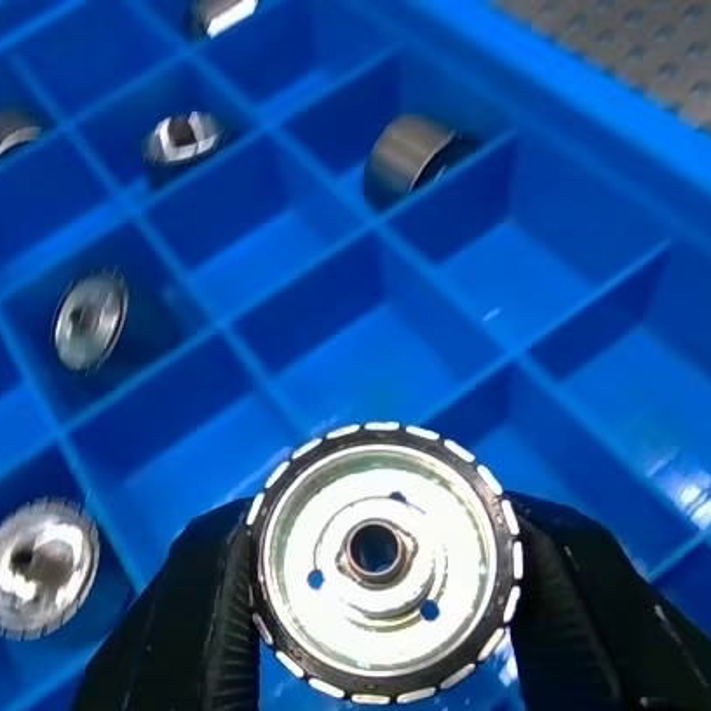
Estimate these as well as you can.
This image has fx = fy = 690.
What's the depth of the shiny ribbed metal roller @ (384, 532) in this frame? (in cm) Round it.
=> Approximately 10 centimetres.
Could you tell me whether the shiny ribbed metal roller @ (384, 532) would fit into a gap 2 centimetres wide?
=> No.
